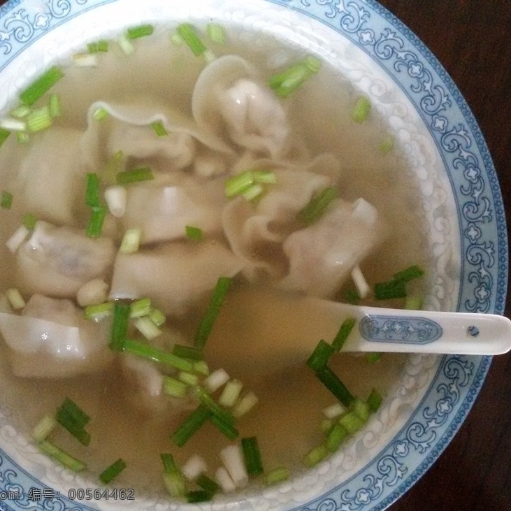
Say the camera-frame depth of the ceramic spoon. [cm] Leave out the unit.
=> 25.6
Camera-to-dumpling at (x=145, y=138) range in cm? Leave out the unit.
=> 27.6
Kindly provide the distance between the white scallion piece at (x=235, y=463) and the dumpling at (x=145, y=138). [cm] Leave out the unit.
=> 13.8
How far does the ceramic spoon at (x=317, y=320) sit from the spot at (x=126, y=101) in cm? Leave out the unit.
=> 12.5
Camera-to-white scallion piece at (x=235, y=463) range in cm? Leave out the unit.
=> 24.8
